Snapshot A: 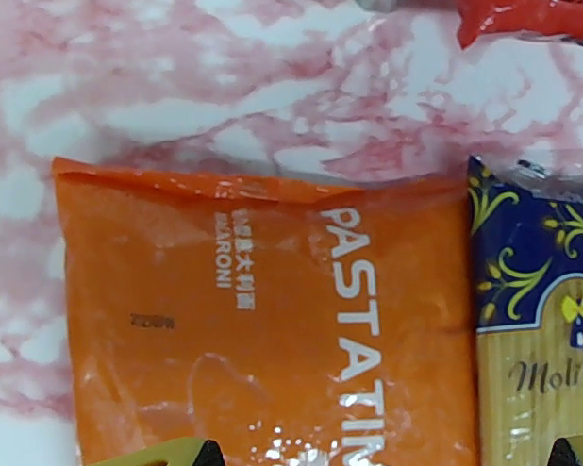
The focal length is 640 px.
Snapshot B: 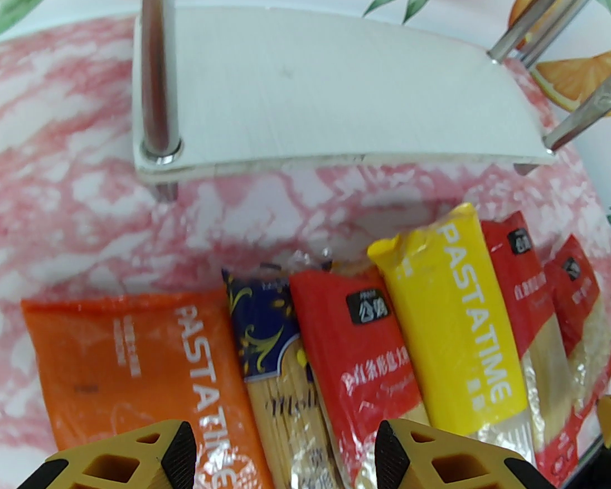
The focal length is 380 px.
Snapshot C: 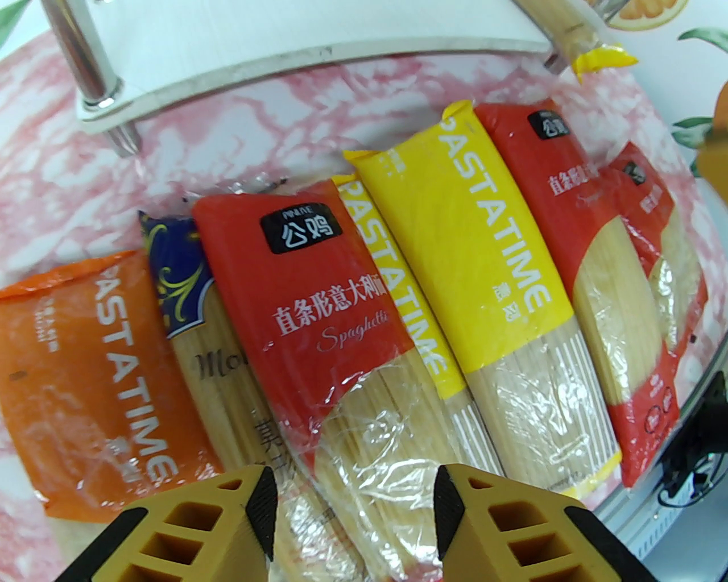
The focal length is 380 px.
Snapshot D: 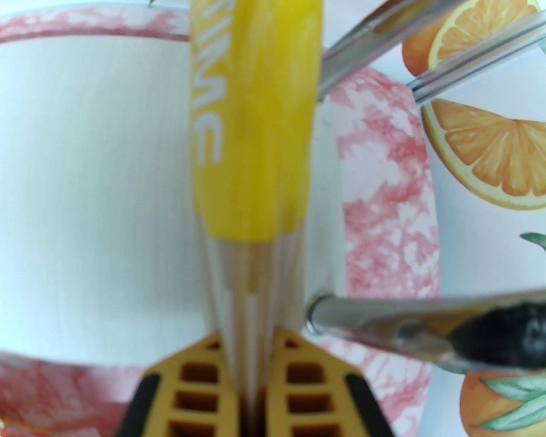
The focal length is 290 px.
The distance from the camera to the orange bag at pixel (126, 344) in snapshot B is 202 mm.
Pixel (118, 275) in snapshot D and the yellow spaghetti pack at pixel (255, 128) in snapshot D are 112 mm apart.
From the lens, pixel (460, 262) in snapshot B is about 244 mm away.
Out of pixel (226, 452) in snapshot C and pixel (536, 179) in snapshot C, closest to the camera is pixel (226, 452) in snapshot C.
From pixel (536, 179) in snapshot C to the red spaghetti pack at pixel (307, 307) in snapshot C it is 155 mm.
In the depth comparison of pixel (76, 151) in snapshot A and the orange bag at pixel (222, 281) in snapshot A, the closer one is the orange bag at pixel (222, 281) in snapshot A.
